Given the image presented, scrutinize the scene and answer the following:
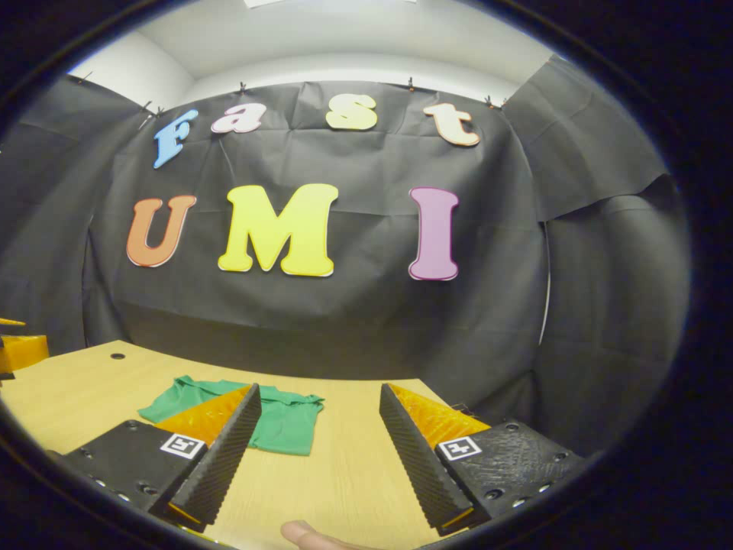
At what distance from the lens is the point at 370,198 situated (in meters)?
0.706

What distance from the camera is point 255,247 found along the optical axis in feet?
2.138

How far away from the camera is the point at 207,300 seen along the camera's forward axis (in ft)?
1.996

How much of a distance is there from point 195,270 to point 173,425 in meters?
0.713

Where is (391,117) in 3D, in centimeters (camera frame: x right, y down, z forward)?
(13.2, -70.2, 77.5)

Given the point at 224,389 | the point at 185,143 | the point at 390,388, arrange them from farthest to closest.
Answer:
the point at 185,143 > the point at 224,389 > the point at 390,388

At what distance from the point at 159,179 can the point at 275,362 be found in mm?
935

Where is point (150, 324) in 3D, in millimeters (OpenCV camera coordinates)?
(-716, 188, 568)

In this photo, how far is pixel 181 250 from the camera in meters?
0.619

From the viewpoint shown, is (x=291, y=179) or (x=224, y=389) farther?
(x=291, y=179)

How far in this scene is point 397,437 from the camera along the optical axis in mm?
101

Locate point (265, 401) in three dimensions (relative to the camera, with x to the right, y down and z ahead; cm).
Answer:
(-22.9, 34.6, 47.6)

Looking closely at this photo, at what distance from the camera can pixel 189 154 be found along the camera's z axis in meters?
0.676

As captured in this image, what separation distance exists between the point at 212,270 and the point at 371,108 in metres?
0.920

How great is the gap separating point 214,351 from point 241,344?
0.341ft

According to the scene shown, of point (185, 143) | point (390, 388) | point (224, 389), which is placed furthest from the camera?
point (185, 143)

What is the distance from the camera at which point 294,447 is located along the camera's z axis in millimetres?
323

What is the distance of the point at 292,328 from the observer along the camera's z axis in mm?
642

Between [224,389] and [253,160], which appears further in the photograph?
[253,160]

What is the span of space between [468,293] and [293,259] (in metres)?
0.527

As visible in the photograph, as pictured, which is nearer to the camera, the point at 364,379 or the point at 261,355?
the point at 261,355

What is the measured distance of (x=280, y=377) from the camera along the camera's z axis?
64.8cm

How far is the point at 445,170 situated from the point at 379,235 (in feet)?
1.161
